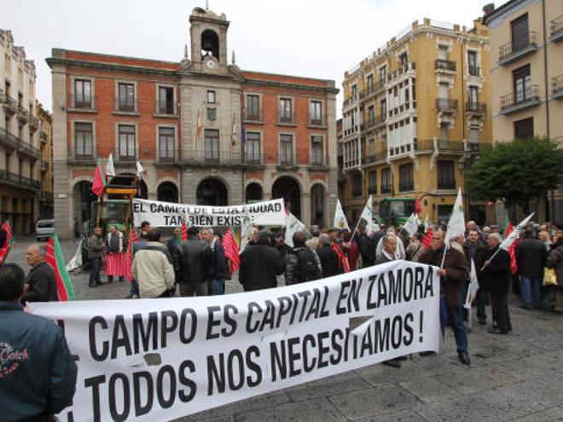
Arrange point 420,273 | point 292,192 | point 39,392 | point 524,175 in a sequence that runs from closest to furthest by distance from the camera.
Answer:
point 39,392
point 420,273
point 524,175
point 292,192

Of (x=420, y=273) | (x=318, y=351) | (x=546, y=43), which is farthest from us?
(x=546, y=43)

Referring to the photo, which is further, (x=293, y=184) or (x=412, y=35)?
(x=293, y=184)

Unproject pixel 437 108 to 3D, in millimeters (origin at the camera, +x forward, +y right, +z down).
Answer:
(34453, 13363, -8780)

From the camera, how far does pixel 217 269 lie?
24.2 feet

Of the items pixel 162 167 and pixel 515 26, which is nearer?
pixel 515 26

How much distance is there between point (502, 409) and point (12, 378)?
4116mm

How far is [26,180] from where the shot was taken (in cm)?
3942

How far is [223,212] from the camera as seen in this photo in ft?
38.2

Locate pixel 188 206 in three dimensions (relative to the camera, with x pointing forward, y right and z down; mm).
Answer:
(11207, -2580, -118)

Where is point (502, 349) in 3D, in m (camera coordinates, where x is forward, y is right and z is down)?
(5.60, 3.09, 1.94)

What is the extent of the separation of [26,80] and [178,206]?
136ft

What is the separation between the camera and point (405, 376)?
474 centimetres

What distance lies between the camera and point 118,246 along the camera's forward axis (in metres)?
11.7

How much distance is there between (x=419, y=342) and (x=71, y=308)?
3.89 meters

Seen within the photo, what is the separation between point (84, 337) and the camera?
130 inches

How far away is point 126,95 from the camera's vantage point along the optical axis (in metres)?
32.9

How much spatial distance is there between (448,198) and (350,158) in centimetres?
1382

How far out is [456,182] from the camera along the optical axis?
35084mm

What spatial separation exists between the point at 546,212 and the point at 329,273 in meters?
22.2

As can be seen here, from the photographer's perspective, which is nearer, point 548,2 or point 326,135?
point 548,2

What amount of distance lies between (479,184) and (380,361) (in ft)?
61.2

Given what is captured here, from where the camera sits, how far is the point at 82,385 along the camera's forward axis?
129 inches
